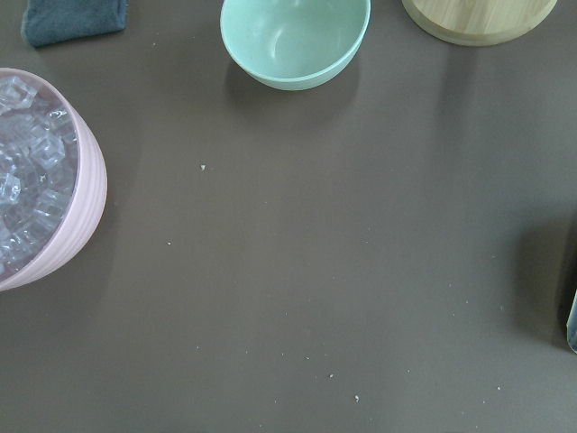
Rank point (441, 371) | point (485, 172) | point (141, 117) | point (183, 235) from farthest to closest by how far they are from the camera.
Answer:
point (141, 117), point (183, 235), point (485, 172), point (441, 371)

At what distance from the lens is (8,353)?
41.3cm

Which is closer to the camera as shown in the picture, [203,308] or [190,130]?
[203,308]

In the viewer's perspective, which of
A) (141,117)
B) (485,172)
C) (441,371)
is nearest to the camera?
(441,371)

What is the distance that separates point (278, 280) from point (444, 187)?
171 mm

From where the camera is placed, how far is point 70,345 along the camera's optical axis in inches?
15.87

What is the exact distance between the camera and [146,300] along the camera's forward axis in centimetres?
39.9

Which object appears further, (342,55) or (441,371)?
(342,55)

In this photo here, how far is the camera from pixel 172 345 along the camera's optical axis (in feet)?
1.266

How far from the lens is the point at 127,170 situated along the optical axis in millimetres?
431

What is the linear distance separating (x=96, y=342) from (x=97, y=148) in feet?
0.604

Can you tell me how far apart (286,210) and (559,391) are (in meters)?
0.267

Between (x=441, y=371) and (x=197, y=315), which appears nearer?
(x=441, y=371)

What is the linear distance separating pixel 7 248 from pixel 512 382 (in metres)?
0.443

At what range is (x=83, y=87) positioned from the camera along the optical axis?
46.2cm

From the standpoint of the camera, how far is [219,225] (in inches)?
15.80

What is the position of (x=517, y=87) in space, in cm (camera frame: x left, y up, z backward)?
(-20.7, 11.7, -37.9)

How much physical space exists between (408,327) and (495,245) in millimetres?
101

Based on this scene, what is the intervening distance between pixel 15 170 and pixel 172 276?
17.3 centimetres

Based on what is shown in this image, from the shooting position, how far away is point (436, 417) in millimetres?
337

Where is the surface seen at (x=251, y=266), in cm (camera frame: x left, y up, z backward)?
(3.5, -4.8, -38.8)

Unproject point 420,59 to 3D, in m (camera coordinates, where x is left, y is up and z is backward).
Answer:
(-0.126, 0.150, -0.400)

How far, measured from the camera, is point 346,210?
383 mm
